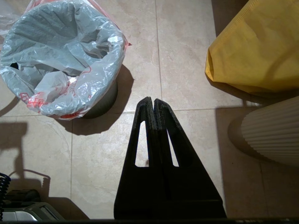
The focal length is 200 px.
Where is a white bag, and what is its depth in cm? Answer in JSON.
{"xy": [62, 62], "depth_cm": 54.9}
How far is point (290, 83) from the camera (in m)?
0.499
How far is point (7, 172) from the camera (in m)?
0.641
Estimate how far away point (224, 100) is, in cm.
67.9
